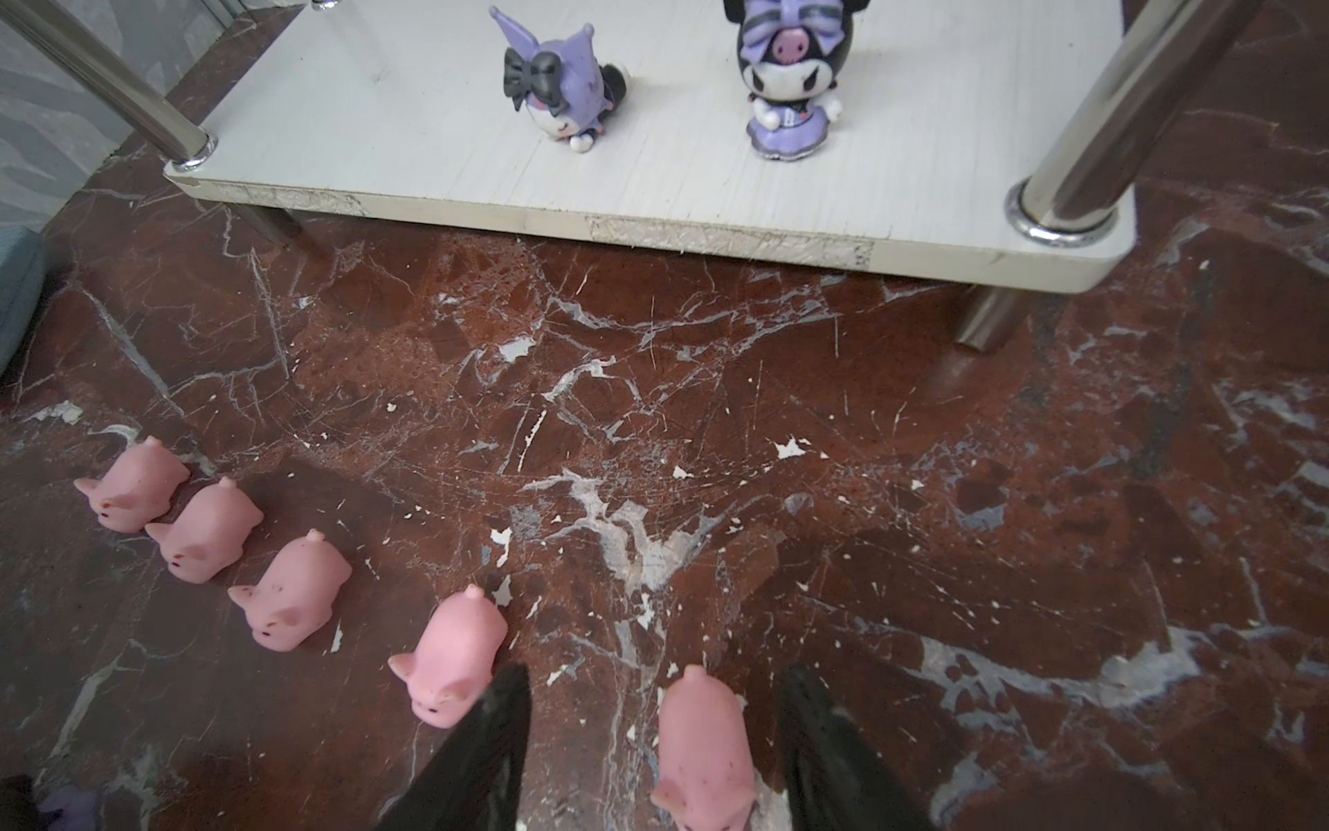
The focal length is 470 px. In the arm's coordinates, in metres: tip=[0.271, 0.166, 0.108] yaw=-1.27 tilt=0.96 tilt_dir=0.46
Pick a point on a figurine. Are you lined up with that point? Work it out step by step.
Figurine: at (570, 91)
Spot straight below the gripper: (692, 683)
Gap right in the image: about -0.030 m
Gap up in the image: about 0.205 m
Image right, in the arm's axes = (cos(yaw), sin(yaw)) = (cos(-1.27), sin(-1.27)) = (0.296, -0.955)
Image up, in the arm's axes = (-sin(yaw), cos(yaw)) = (0.955, 0.296)
Move = gap right * image right + gap up * image up = -0.030 * (0.296, -0.955) + 0.205 * (0.955, 0.296) = (0.187, 0.089) m
Target = tip + move = (0.271, 0.166) + (0.187, 0.089) = (0.458, 0.255) m
Length of the move = sqrt(0.187^2 + 0.089^2) = 0.207 m
Lined up (within 0.02 m)? 0.207 >= 0.02, so no
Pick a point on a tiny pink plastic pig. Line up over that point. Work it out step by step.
Tiny pink plastic pig: at (445, 673)
Spot straight below the gripper: (692, 683)
Gap right in the image: about -0.093 m
Gap up in the image: about 0.005 m
Image right, in the arm's axes = (cos(yaw), sin(yaw)) = (cos(-1.27), sin(-1.27)) = (0.296, -0.955)
Image up, in the arm's axes = (-sin(yaw), cos(yaw)) = (0.955, 0.296)
Move = gap right * image right + gap up * image up = -0.093 * (0.296, -0.955) + 0.005 * (0.955, 0.296) = (-0.023, 0.090) m
Target = tip + move = (0.271, 0.166) + (-0.023, 0.090) = (0.248, 0.256) m
Length of the move = sqrt((-0.023)^2 + 0.090^2) = 0.093 m
Lined up before the move (within 0.02 m)? 0.093 >= 0.02, so no
